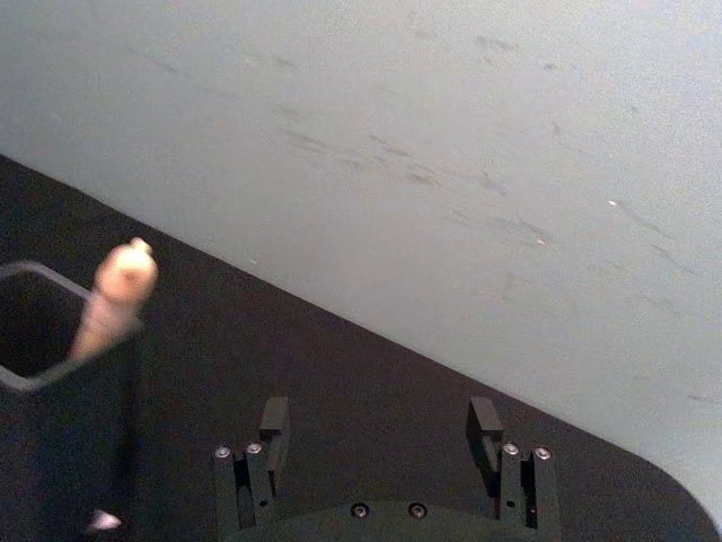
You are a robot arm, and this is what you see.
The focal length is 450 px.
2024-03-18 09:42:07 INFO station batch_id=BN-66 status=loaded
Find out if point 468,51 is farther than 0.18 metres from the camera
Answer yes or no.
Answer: yes
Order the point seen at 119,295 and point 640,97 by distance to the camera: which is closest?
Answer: the point seen at 119,295
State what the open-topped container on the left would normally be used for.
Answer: Holding or storing things.
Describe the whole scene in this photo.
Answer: A black two-fingered gripper is open at the bottom of the view, above a dark surface beside a scuffed, pale grey-blue area. On the left is a dark, open-topped container with a blurry, tan, rounded object at its rim.
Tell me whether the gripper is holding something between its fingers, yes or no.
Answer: No, it's empty.
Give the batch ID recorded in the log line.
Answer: BN-66
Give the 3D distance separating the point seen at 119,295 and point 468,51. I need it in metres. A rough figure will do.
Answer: 0.32 metres
